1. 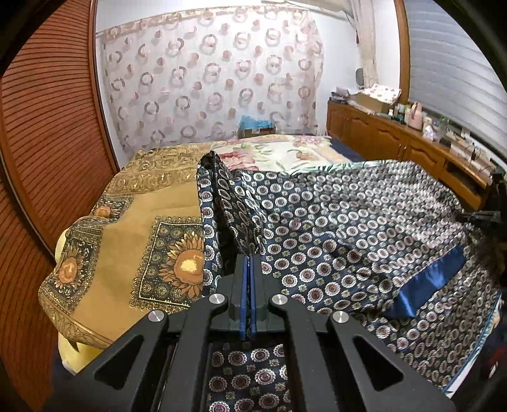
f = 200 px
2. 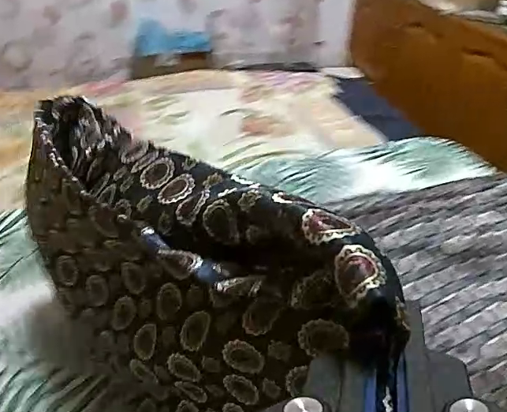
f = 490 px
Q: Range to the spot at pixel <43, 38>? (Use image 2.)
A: 5.9 ft
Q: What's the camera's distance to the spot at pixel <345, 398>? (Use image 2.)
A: 0.3 ft
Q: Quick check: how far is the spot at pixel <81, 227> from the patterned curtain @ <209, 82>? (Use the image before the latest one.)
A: 6.1 ft
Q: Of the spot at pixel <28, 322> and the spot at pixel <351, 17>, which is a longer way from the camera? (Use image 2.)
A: the spot at pixel <351, 17>
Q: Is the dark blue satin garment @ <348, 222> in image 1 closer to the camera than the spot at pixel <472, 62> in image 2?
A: yes
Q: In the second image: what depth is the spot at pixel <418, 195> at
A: 1.4 ft
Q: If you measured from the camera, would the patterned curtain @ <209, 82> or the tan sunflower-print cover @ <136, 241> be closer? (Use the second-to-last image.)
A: the tan sunflower-print cover
